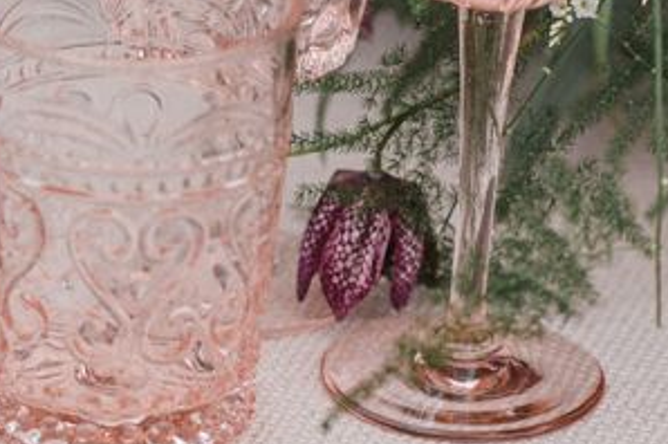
(1) How long is the champagne flute base at column 460, row 391, as best you can tell, in millimetres? A rough figure will do.
Solution: roughly 69 mm
(2) What length does the champagne flute stem at column 480, row 169 have, in millimetres? A rough figure will do.
Solution: roughly 82 mm
(3) What's the distance to the champagne flute stem at column 480, row 169 from the camera position, in millimetres? A rough figure will do.
Solution: roughly 903 mm
(4) Give the depth of the champagne flute base at column 460, row 391 relative to the camera. Report lengths in millimetres. A rough figure will do.
Solution: roughly 924 mm
